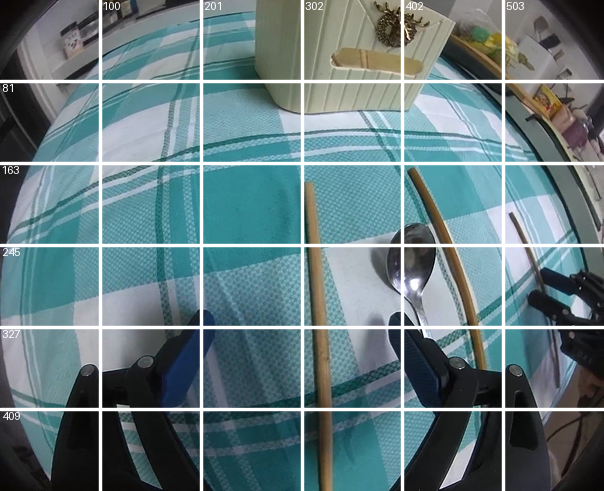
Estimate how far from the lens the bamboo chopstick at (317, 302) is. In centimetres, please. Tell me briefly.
From the viewpoint of this photo, the bamboo chopstick at (317, 302) is 12.1 cm away.
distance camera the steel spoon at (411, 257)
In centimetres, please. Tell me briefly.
The steel spoon at (411, 257) is at a depth of 11.7 cm.
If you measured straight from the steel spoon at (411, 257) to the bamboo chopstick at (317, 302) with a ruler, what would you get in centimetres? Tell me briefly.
Going straight from the steel spoon at (411, 257) to the bamboo chopstick at (317, 302) covers 5.7 cm.
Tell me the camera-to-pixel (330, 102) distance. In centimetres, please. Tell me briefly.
The estimated depth of pixel (330, 102) from the camera is 16.8 cm.
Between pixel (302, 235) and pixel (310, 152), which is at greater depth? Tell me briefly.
Comparing pixel (302, 235) with pixel (310, 152), the object at greater depth is pixel (310, 152).
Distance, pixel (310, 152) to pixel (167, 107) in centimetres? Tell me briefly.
Taking depth into account, pixel (310, 152) and pixel (167, 107) are 15.2 cm apart.
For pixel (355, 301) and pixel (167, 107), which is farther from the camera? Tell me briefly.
For pixel (355, 301) versus pixel (167, 107), the deeper object is pixel (167, 107).
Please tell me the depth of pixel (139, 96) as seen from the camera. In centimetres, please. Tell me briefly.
The camera is separated from pixel (139, 96) by 17.6 cm.
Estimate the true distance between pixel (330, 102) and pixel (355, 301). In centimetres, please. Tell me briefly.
A straight line from pixel (330, 102) to pixel (355, 301) would be 15.9 cm long.
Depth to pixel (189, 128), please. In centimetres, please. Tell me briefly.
From the lens, pixel (189, 128) is about 15.8 cm away.
